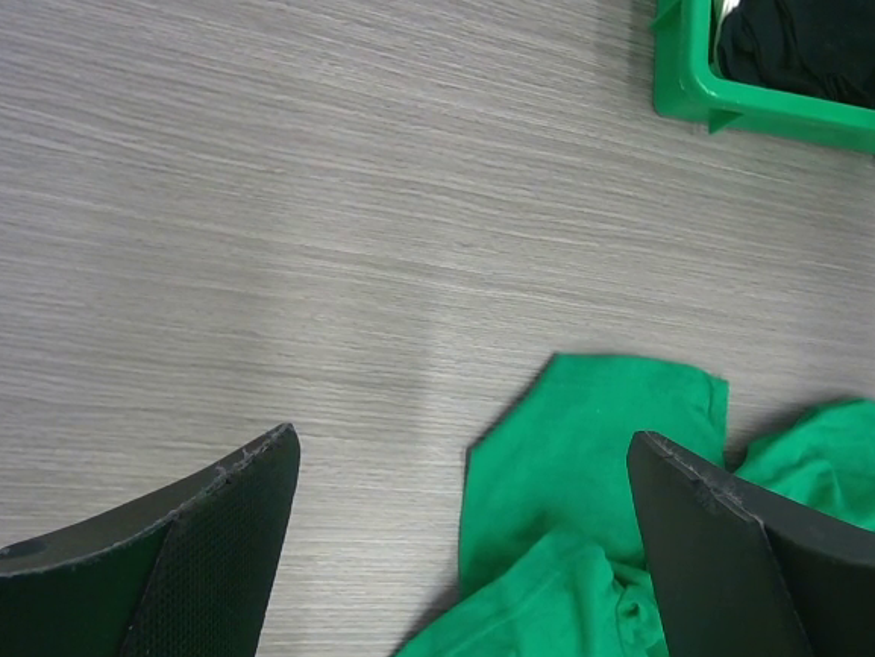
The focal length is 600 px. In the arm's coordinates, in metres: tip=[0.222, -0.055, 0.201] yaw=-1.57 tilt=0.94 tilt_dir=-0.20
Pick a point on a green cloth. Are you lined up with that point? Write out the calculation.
Green cloth: at (552, 641)
Where the gripper would land if lowered straight down: (382, 411)
Gap right in the image ~ 0.088 m
Gap up in the image ~ -0.123 m
Image right, in the arm's axes = (cos(yaw), sin(yaw)) = (cos(-1.57), sin(-1.57)) = (0.001, -1.000)
Image up, in the arm's axes = (-sin(yaw), cos(yaw)) = (1.000, 0.001)
Move = gap right * image right + gap up * image up = 0.088 * (0.001, -1.000) + (-0.123) * (1.000, 0.001) = (-0.123, -0.088) m
Target = tip + move = (0.222, -0.055) + (-0.123, -0.088) = (0.099, -0.143) m
Length of the move = sqrt((-0.123)**2 + (-0.088)**2) = 0.151 m
Lined up (within 0.02 m)? 0.151 >= 0.02, so no
